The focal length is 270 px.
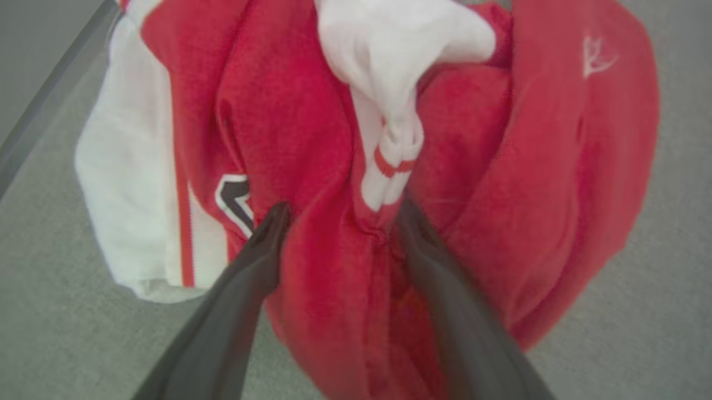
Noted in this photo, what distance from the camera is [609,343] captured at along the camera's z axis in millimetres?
131

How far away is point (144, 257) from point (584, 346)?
7.95 inches

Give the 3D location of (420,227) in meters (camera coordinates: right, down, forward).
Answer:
(0.021, 0.011, 0.086)

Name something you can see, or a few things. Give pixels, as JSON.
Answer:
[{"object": "garment", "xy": [312, 128]}]

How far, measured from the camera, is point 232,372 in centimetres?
6.2

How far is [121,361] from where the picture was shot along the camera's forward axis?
119 millimetres

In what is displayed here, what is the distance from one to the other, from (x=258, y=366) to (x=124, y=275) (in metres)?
0.068

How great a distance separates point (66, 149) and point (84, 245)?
0.053 metres

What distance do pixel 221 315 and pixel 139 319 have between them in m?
0.094

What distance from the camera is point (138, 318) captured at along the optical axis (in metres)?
0.121

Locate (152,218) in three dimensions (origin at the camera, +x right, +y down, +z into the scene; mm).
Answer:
(-73, 9, 96)

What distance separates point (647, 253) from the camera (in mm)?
139

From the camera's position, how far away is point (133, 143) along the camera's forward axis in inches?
3.79

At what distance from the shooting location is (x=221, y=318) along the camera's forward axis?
6.3 centimetres

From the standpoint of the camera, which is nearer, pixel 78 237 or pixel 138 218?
pixel 138 218

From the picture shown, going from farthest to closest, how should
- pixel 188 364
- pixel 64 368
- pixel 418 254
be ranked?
1. pixel 64 368
2. pixel 418 254
3. pixel 188 364

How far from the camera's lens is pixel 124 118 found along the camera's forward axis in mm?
97

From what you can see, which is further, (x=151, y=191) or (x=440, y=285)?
(x=151, y=191)
